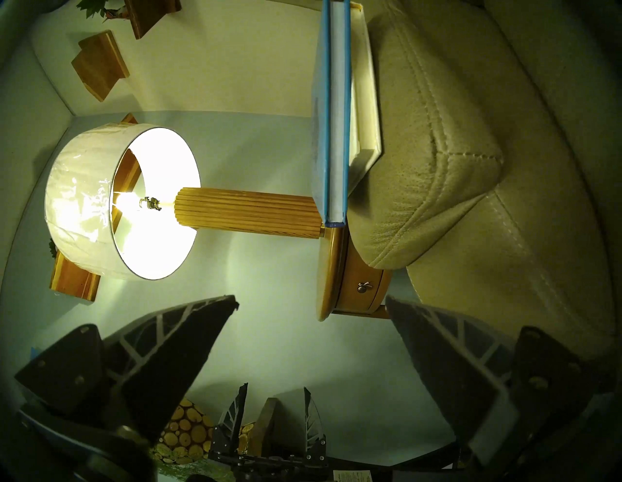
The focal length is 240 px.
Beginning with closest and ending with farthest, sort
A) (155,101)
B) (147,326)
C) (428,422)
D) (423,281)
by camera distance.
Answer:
1. (147,326)
2. (423,281)
3. (428,422)
4. (155,101)

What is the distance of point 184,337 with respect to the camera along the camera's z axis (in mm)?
79

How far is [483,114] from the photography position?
0.367 ft

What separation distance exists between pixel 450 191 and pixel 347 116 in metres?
0.08

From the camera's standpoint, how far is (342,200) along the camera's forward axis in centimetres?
16.5

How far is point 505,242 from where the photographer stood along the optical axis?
11.8 centimetres

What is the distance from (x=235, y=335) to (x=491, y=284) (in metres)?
0.91

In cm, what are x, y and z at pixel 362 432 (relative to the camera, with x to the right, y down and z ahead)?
(19.8, 70.7, 75.7)

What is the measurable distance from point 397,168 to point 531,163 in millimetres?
76

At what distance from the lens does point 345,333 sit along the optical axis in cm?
89.8

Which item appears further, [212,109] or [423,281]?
[212,109]

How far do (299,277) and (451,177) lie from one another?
2.930 ft

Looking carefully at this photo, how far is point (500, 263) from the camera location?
12.2 centimetres

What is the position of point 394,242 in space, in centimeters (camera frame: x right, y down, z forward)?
(6.9, 0.5, 18.5)

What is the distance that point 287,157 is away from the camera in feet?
4.00

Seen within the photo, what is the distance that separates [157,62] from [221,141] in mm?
537

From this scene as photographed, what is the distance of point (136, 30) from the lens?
651 millimetres

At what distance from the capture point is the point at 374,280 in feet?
1.54

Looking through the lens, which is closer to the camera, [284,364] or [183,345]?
[183,345]

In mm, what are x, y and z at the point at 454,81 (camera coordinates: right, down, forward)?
(83, -88, 117)

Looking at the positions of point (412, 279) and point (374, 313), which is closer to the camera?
point (412, 279)

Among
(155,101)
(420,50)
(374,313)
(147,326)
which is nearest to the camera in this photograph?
(147,326)
